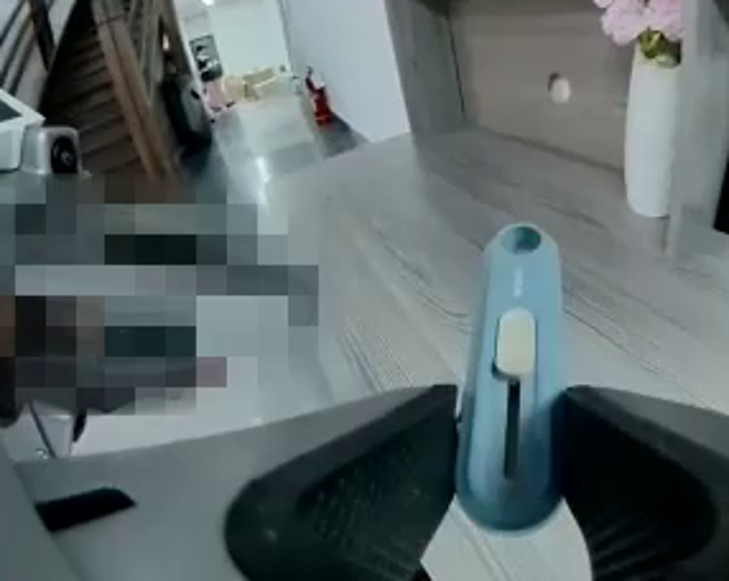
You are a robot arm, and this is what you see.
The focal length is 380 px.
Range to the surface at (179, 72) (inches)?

135 inches.

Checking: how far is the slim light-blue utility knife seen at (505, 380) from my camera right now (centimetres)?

11 centimetres.

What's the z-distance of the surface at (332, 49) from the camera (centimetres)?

201 centimetres.

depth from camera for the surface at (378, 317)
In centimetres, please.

38 centimetres.

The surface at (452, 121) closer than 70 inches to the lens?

Yes.

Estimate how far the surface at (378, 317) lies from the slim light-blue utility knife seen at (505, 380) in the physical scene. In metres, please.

0.27 metres.

